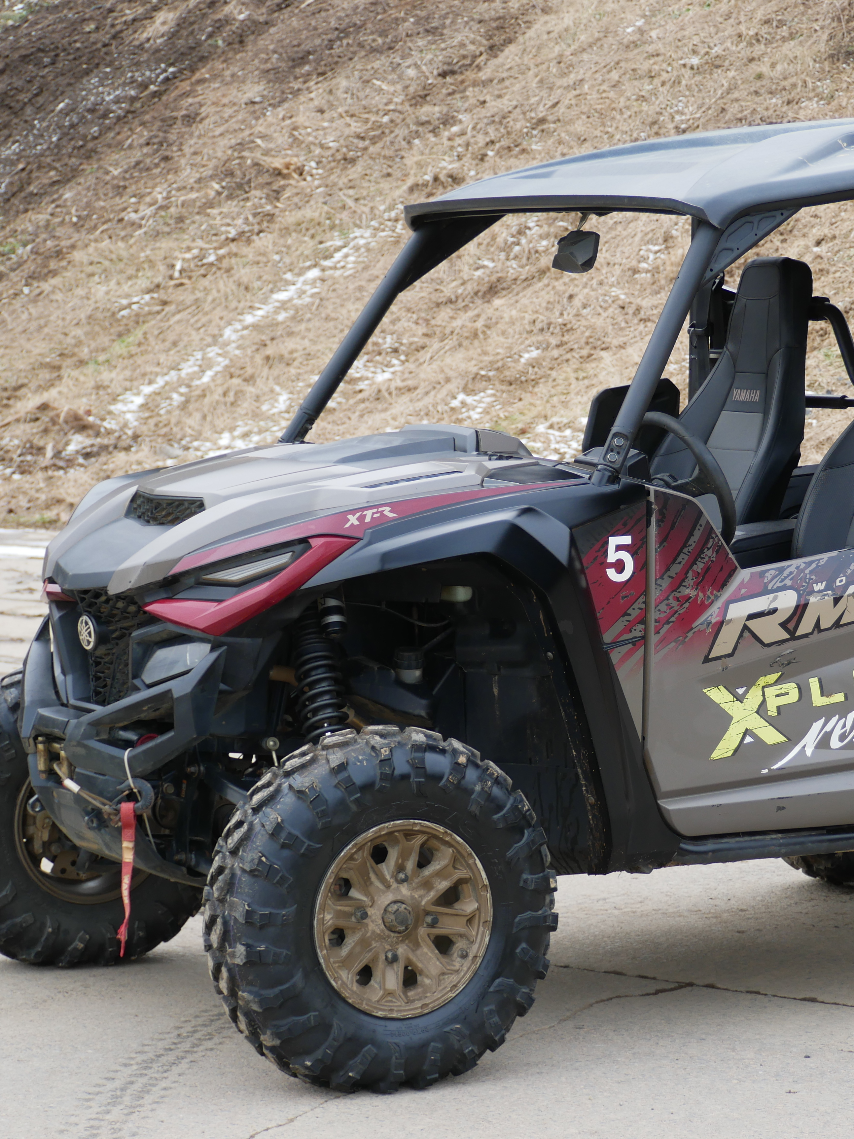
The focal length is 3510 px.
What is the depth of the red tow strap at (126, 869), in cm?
730.1
